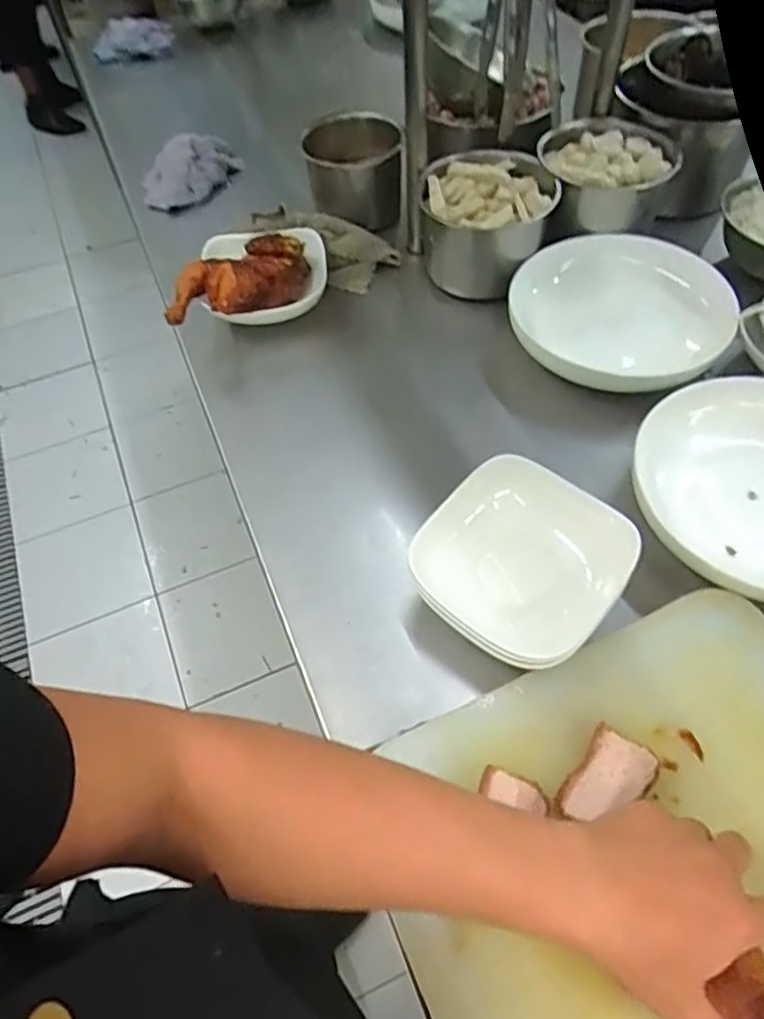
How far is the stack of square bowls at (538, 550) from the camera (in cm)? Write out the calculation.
Edge pixels: (442, 501), (603, 621)
Physical size: about 15.9 cm
Size in the image = sqrt((603 - 442)^2 + (621 - 501)^2) = 201 px
Focal length: about 650 px
Distance = focal length * physical size / size in the image = 650 * 15.9 / 201 = 51.4 cm
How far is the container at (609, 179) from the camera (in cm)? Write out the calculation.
Edge pixels: (537, 158), (681, 158)
Physical size: about 17.5 cm
Size in the image = 681 - 537 = 144 px
Distance = focal length * physical size / size in the image = 650 * 17.5 / 144 = 79.0 cm
